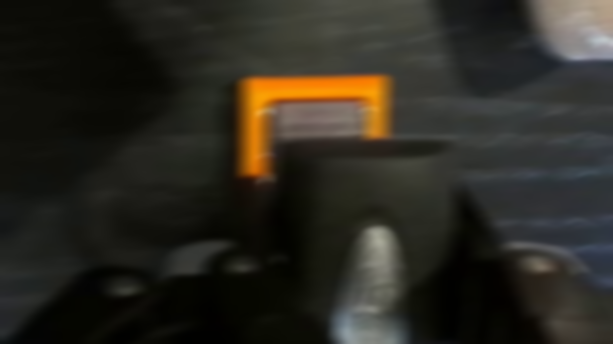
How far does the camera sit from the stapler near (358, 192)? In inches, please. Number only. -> 5.8
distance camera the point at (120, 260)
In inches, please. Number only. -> 8.1
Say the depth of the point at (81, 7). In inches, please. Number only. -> 7.4
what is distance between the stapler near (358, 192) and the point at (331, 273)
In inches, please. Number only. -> 0.6
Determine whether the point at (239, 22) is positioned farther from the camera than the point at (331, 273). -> yes
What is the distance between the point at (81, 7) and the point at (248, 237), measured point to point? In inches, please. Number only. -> 3.3
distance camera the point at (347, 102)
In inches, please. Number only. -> 7.5
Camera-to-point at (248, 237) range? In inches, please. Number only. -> 5.5
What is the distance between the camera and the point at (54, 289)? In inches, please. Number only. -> 8.0
